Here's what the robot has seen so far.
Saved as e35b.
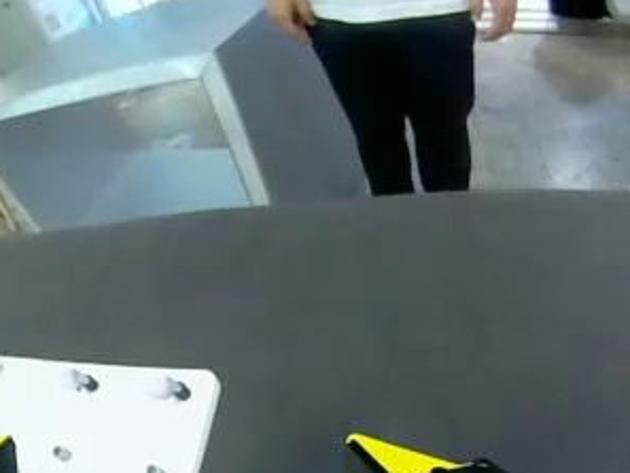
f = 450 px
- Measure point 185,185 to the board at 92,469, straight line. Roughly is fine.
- Going straight from point 185,185 to the board at 92,469 covers 1060 mm.
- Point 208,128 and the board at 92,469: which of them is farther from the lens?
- Comparing how far point 208,128 and the board at 92,469 are from the camera, the farther is point 208,128.
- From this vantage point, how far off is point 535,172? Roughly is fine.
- The distance from the camera to point 535,172 is 1469 mm.
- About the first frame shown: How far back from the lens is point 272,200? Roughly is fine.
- The picture puts point 272,200 at a depth of 1068 mm.
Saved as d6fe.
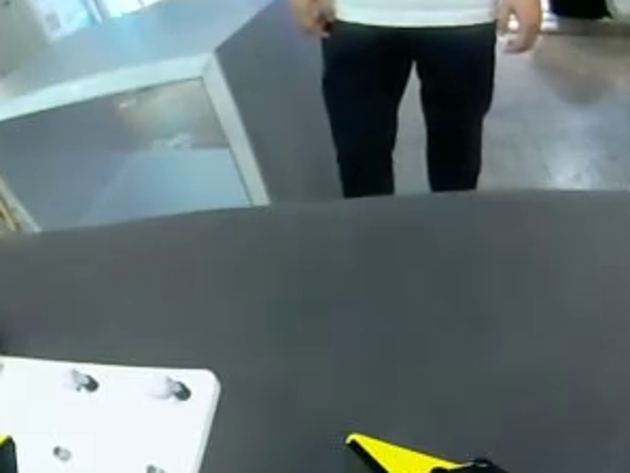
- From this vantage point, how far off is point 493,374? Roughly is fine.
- Point 493,374 lies at roughly 257 mm from the camera.
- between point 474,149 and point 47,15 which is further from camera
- Given point 474,149 and point 47,15, the farther one from the lens is point 47,15.
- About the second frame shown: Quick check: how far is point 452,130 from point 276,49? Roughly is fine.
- distance from point 452,130 to point 276,49 is roughly 449 mm
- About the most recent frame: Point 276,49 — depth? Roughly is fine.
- The range from the camera to point 276,49 is 1021 mm.
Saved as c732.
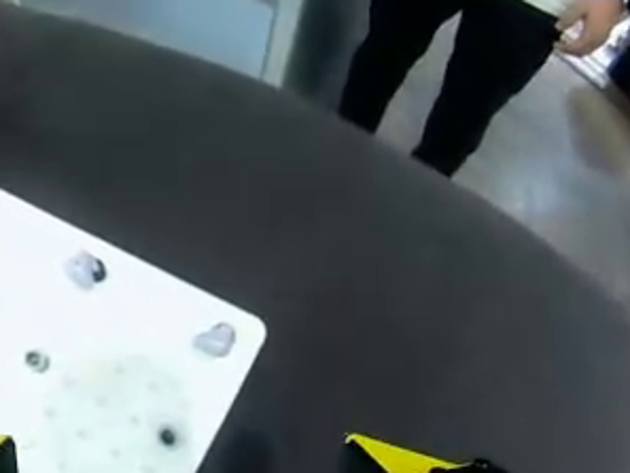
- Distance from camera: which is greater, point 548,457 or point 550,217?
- Depth comparison of point 548,457 and point 550,217: the farther is point 550,217.
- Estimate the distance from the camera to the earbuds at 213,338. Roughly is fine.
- The scene depth at the earbuds at 213,338 is 220 mm.
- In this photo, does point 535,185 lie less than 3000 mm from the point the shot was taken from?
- yep
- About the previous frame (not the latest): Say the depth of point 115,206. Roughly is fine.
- From the lens, point 115,206 is about 1333 mm away.
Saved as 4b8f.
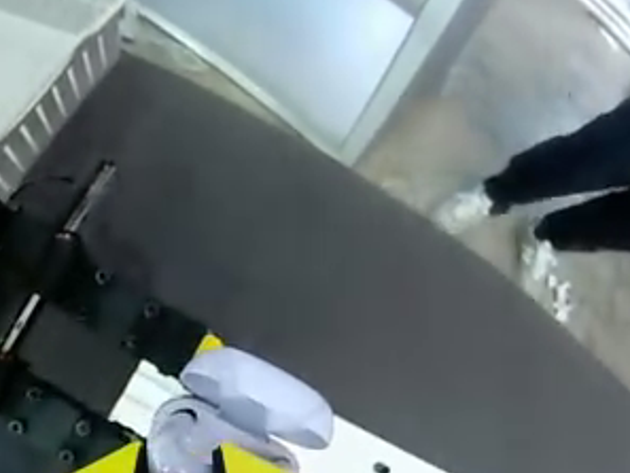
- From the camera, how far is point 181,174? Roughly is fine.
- Measured from the camera, point 181,174 is 339 mm away.
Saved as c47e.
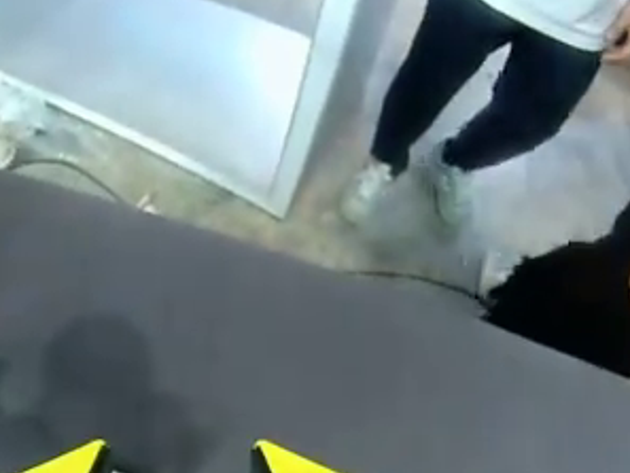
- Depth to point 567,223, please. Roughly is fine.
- The camera is separated from point 567,223 by 1432 mm.
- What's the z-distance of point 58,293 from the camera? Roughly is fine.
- The estimated depth of point 58,293 from the camera is 282 mm.
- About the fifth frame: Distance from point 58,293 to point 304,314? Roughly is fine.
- The 3D distance between point 304,314 and point 58,293 comes to 180 mm.
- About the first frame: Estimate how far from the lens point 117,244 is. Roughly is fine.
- Point 117,244 appears at a camera distance of 428 mm.
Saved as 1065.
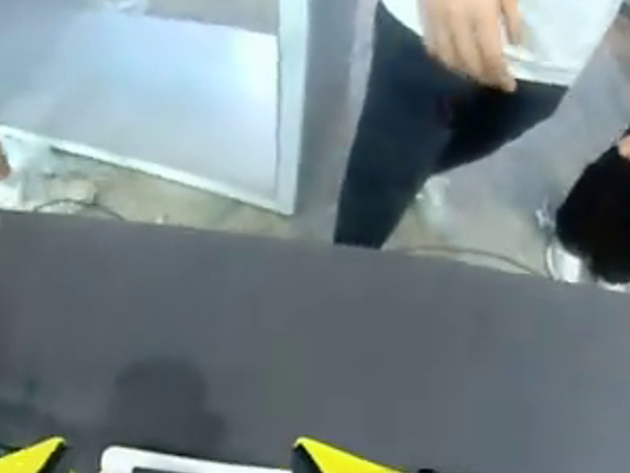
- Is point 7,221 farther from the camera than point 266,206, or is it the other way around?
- Checking point 7,221 against point 266,206, the farther from the camera turns out to be point 266,206.
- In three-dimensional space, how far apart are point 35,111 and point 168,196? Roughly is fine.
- Point 35,111 and point 168,196 sit about 517 mm from each other.
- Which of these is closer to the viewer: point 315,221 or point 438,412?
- Comparing how far point 315,221 and point 438,412 are from the camera, the nearer is point 438,412.
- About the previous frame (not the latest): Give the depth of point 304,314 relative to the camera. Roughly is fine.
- From the look of it, point 304,314 is 323 mm from the camera.
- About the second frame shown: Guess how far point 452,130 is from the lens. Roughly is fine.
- Looking through the camera, point 452,130 is about 909 mm away.
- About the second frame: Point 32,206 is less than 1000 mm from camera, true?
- nope
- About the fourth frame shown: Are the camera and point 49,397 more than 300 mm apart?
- nope
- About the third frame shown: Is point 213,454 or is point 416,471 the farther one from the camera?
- Between point 213,454 and point 416,471, the object deeper in the scene is point 213,454.
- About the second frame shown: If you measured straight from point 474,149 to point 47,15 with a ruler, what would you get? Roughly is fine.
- Measured point to point, point 474,149 and point 47,15 are 3060 mm apart.
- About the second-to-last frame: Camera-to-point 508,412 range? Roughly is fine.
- Along the camera's viewing axis, point 508,412 is 326 mm out.
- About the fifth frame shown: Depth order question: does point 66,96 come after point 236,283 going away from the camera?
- yep
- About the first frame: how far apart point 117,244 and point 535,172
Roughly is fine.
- Between point 117,244 and point 535,172, the distance is 1467 mm.
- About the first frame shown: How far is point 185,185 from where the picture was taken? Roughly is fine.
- The z-distance from the camera to point 185,185 is 1235 mm.
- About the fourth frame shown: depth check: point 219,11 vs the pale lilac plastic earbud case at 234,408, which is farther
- Between point 219,11 and the pale lilac plastic earbud case at 234,408, the object deeper in the scene is point 219,11.
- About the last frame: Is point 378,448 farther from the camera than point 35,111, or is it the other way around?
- Out of point 378,448 and point 35,111, the one further from the camera is point 35,111.
